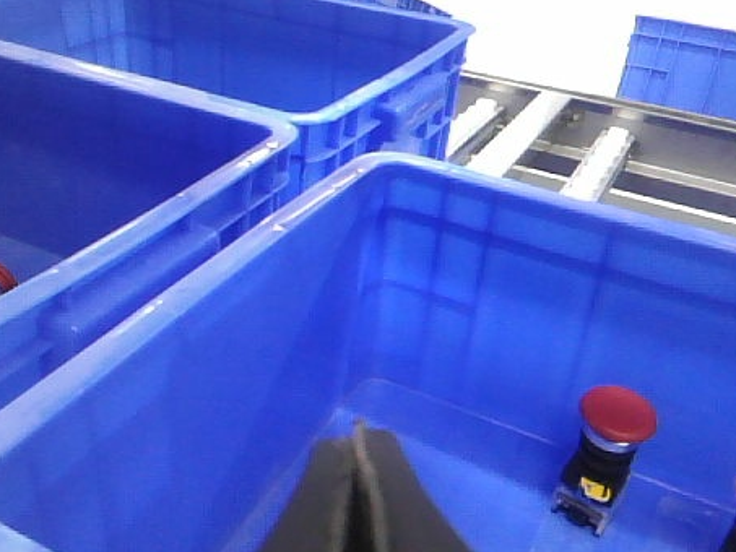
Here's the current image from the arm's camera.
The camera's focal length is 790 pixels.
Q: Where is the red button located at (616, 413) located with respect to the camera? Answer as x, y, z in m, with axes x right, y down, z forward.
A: (0.131, 0.066, 0.395)
